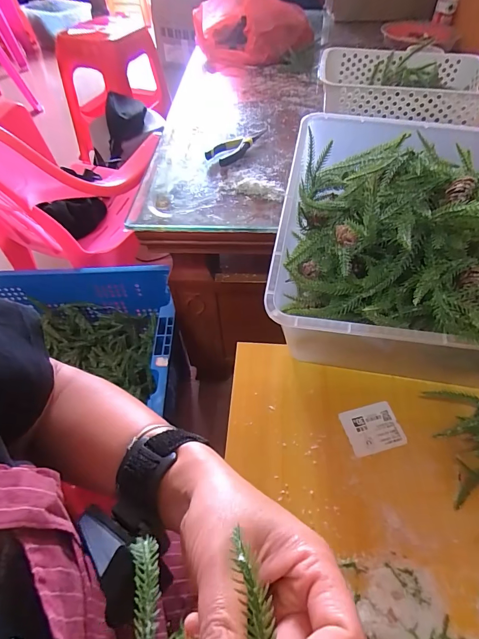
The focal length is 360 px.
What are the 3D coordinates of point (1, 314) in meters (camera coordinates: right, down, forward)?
(-0.177, -0.004, 0.276)

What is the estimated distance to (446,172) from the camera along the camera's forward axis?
0.309m

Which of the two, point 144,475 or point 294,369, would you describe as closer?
point 144,475

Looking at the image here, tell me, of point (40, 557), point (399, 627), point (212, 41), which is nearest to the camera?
point (40, 557)

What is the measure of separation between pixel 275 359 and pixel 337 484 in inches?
5.93

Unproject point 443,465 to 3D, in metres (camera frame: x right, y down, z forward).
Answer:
(0.204, 0.145, 0.346)

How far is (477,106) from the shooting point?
0.578 m

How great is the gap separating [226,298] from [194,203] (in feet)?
0.619

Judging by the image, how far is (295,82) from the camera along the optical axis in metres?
0.934

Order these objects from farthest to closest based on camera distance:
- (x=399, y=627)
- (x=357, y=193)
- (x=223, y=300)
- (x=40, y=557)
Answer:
(x=223, y=300) > (x=357, y=193) > (x=399, y=627) > (x=40, y=557)

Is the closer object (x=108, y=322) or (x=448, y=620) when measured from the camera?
(x=448, y=620)

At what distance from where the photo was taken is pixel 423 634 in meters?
0.267

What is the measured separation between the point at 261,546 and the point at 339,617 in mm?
43

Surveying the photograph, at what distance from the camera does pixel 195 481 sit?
0.210 meters

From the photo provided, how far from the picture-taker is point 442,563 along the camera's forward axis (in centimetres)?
29.7

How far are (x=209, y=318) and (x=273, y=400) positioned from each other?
0.396 metres

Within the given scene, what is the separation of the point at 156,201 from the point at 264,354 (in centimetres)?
33.2

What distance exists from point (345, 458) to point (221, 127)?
1.282m

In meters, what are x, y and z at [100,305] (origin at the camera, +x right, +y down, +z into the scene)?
(-0.348, -0.036, 0.919)

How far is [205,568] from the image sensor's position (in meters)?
0.159

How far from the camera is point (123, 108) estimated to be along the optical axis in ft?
4.374

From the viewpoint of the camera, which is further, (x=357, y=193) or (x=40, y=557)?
(x=357, y=193)

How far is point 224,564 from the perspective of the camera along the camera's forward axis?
0.517 ft
